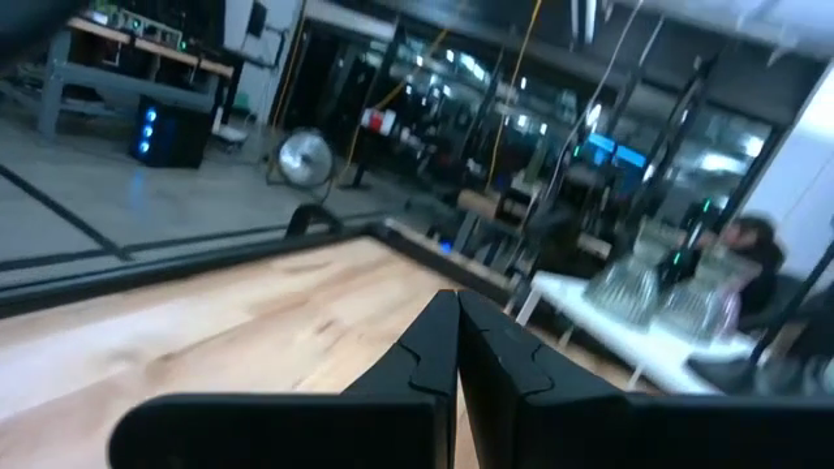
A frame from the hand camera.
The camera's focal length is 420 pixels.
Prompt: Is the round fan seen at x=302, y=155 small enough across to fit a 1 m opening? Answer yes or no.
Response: Yes.

